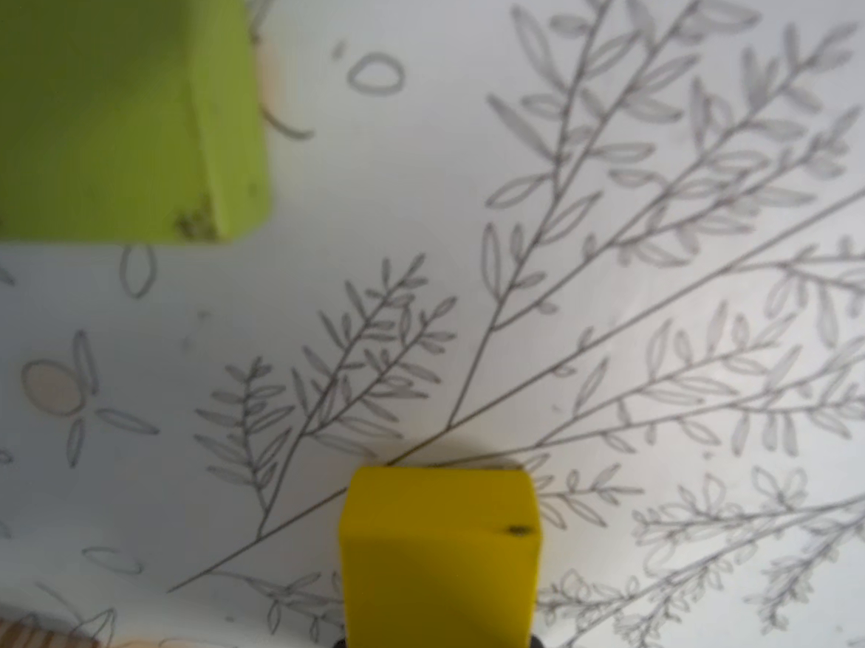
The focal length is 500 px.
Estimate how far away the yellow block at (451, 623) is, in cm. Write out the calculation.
True size: about 2.7 cm
Endpoints: (346, 621), (530, 626)
Size in pixels = sqrt((530 - 346)^2 + (626 - 621)^2) = 184 px
Depth = focal length * true size / size in pixels = 500 * 2.7 / 184 = 7.3 cm
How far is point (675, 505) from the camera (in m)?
0.079
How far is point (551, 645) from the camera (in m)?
0.095
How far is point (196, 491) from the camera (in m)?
0.083
